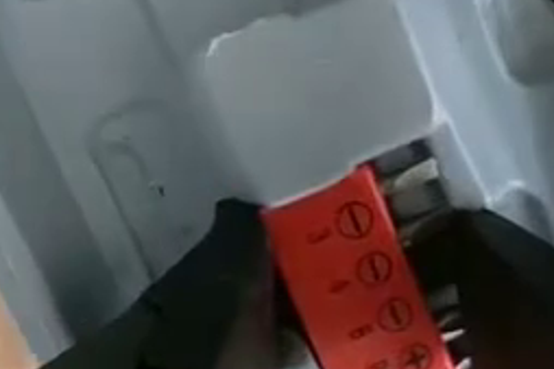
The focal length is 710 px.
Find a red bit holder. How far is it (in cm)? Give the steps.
Pixel: (371, 315)
Opposite edges: (317, 363), (430, 315)
Size in the image = √((430 − 317)² + (363 − 315)²) = 123 px
Actual size ≈ 1.8 cm
Distance = focal length × actual size ÷ size in the image = 710 × 1.8 ÷ 123 = 10.4 cm
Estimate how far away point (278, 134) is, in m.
0.100
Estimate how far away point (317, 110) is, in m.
0.100
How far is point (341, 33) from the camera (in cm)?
9.8
